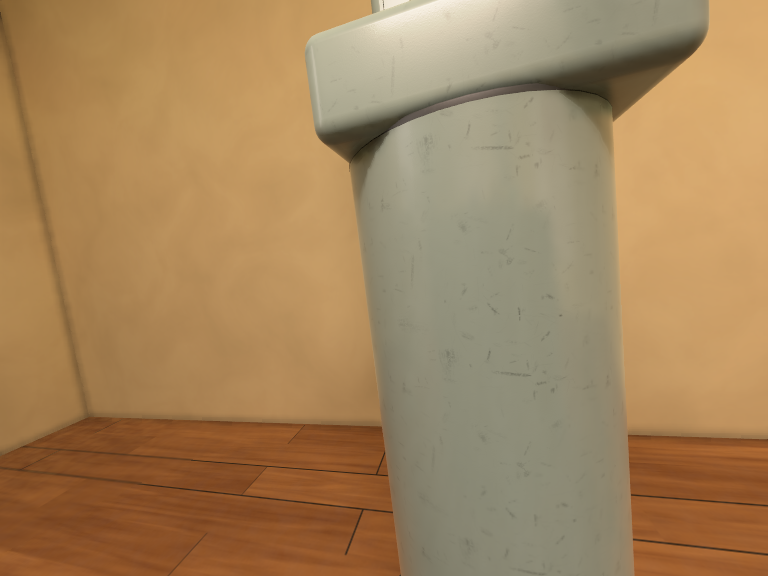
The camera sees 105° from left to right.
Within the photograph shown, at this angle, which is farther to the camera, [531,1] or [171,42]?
[171,42]

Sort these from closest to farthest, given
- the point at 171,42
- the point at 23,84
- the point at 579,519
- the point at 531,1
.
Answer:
the point at 531,1
the point at 579,519
the point at 171,42
the point at 23,84

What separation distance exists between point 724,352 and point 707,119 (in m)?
0.688

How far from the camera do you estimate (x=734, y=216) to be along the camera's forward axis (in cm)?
85.4

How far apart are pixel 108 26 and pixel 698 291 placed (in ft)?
8.306

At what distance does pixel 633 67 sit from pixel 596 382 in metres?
0.227

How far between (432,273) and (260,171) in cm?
122.0

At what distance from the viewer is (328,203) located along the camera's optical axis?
1.164 m

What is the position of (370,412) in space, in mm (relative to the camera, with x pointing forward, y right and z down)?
(1224, -56, 516)

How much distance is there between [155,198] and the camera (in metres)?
1.376

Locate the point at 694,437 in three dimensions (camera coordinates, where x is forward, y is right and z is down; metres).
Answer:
(0.941, 0.989, 0.476)

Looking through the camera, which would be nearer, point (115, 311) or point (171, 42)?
point (171, 42)

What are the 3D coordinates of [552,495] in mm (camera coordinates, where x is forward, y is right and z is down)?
(237, 135, 166)

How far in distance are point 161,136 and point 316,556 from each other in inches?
66.23

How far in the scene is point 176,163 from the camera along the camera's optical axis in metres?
1.324

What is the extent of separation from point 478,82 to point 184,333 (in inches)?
64.37

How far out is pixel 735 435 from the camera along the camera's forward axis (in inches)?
36.04

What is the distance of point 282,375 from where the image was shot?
1.313 meters

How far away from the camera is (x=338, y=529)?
0.765 meters

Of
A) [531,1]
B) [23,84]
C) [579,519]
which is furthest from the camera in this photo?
[23,84]

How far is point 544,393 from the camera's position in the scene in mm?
229

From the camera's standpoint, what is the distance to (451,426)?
0.822 ft

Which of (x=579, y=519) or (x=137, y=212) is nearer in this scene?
(x=579, y=519)
